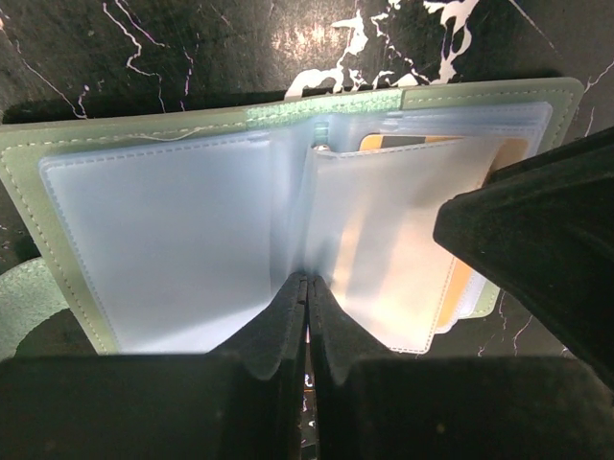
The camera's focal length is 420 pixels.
how far away is pixel <74, 345> from the camera in this shot
Answer in cm. A rough figure will do.
14 cm
Tell me how far it is between pixel <455, 251> and pixel <541, 293>. Answer in cm. A rough figure will do.
2 cm
What's the distance to pixel <455, 251> from the camera position? Answer in cm. A rough figure will do.
11 cm
Which of pixel <541, 293> or pixel <109, 297> is the shorter distance from the camera?
pixel <541, 293>
